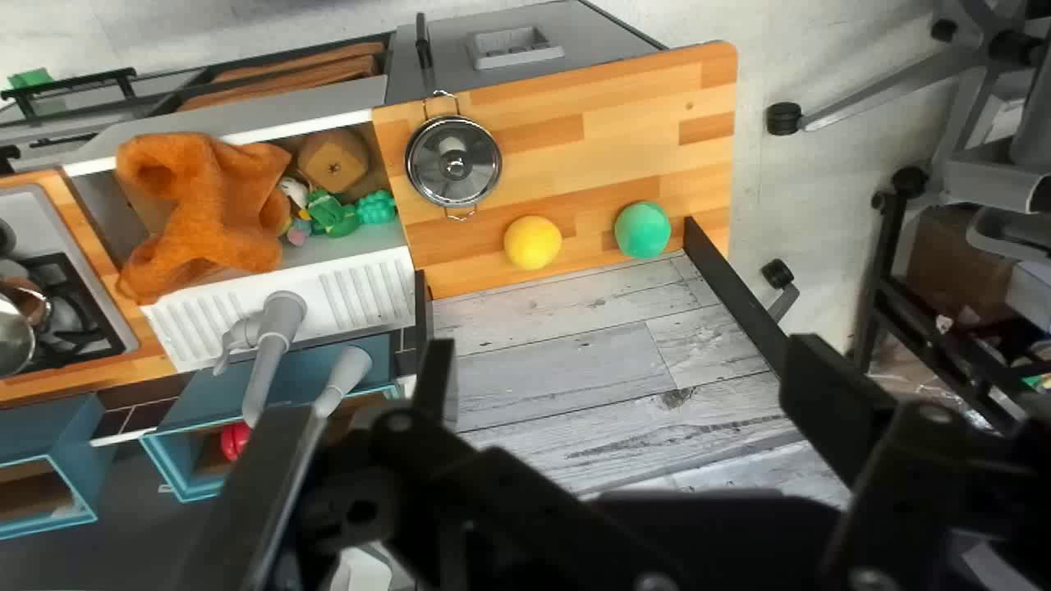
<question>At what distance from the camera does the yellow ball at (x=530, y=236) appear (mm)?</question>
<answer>approx. 699 millimetres</answer>
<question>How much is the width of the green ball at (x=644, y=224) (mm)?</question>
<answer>approx. 64 millimetres</answer>
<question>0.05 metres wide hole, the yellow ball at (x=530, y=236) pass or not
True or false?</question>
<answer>false</answer>
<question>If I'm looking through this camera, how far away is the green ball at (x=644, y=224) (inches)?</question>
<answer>approx. 27 inches</answer>
